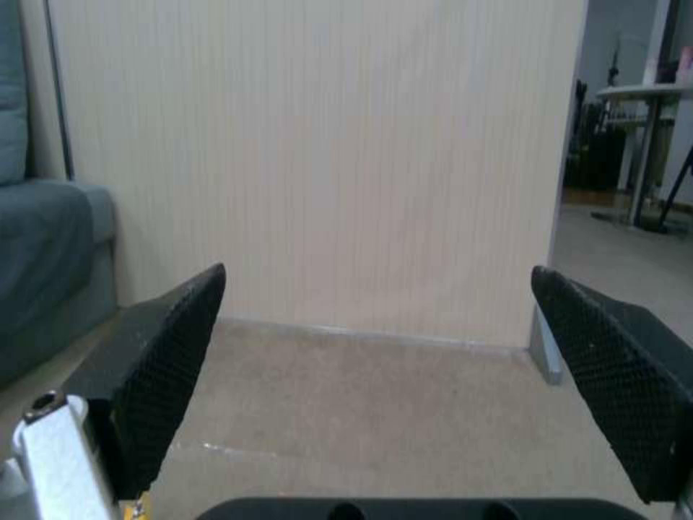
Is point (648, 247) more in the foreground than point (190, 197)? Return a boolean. False
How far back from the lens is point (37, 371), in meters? Roughly 0.801 meters.
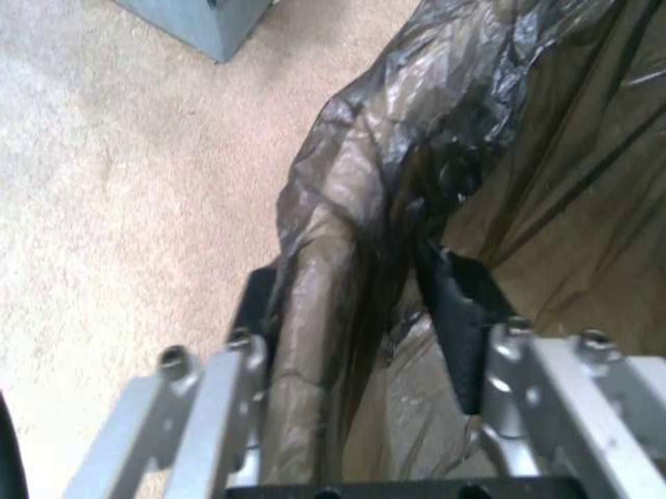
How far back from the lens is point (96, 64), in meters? Roughly 0.421 meters.
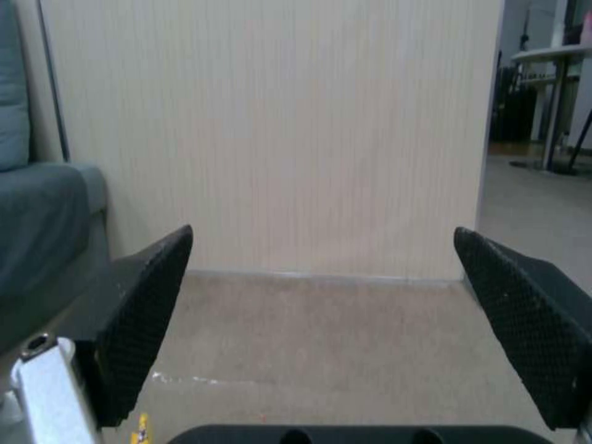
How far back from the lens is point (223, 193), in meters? Roughly 0.992 meters.
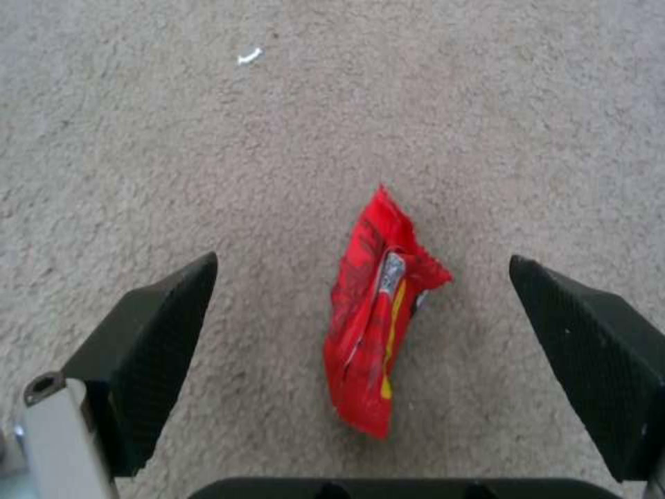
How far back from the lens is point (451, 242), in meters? Roughly 0.150 meters.
